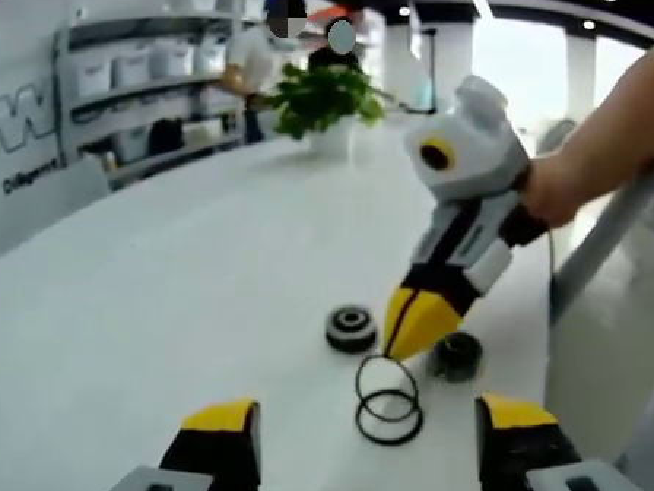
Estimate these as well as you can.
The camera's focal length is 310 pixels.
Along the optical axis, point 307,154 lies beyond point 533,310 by 0.7 meters.
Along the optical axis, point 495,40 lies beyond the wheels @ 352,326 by 3.5 meters.
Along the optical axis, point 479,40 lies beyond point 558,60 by 0.6 meters.
